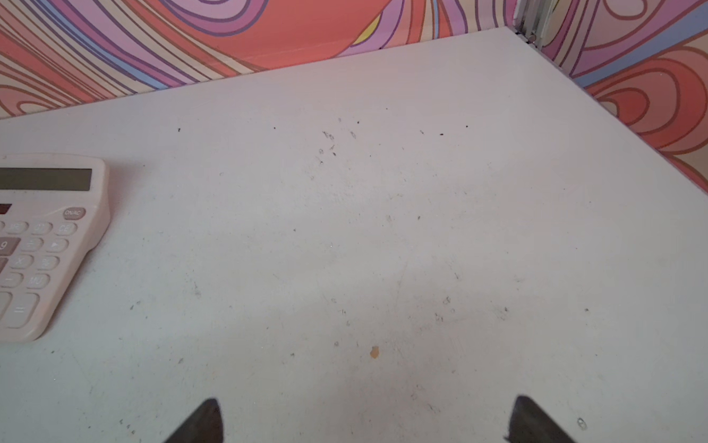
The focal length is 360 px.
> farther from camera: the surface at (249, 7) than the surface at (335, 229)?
Yes.
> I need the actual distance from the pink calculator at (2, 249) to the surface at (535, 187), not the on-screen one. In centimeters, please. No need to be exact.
It comes to 45 cm.
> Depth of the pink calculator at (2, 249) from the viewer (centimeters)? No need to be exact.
Estimated at 29 cm.
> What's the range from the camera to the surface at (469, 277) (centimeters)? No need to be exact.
Somewhere near 27 cm.
